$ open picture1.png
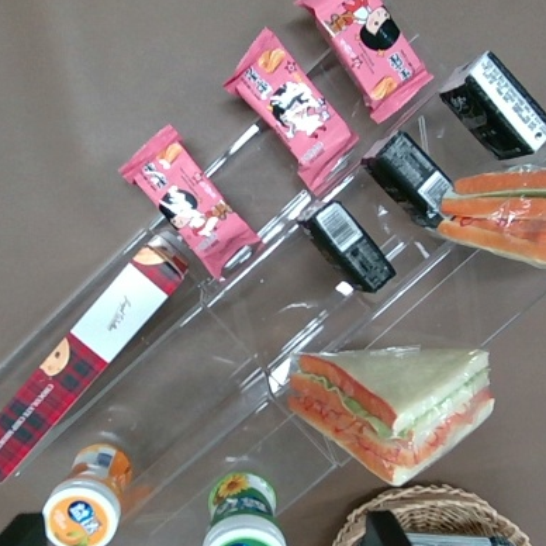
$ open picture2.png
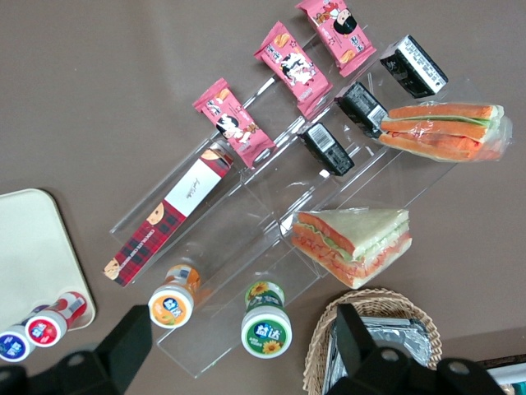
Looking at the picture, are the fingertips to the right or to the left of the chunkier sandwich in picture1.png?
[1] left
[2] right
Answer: [1] left
